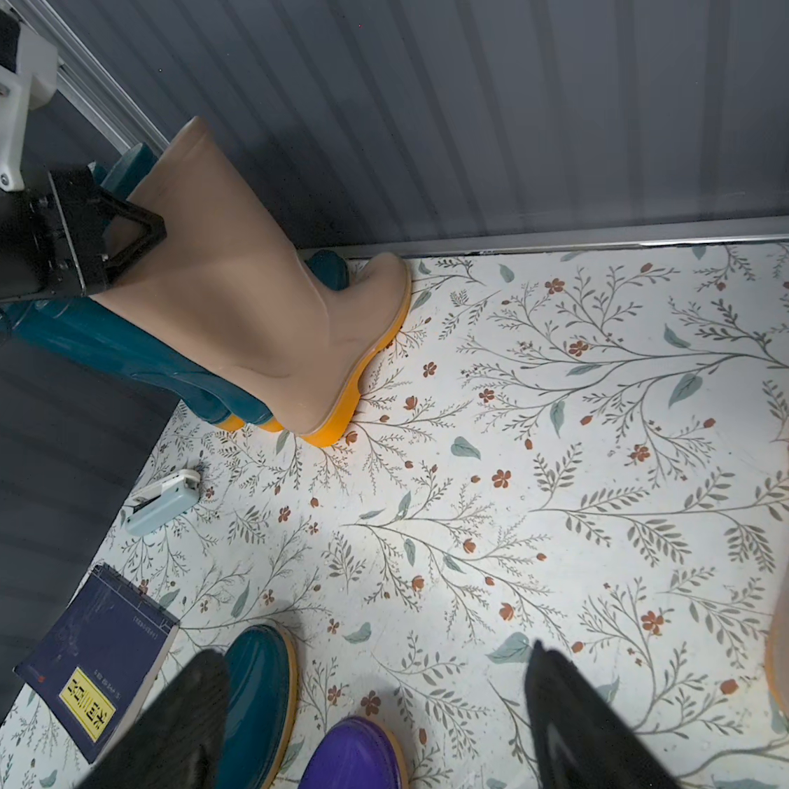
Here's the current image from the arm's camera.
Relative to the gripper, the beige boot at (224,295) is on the left.
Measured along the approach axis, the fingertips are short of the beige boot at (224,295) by 312 mm.
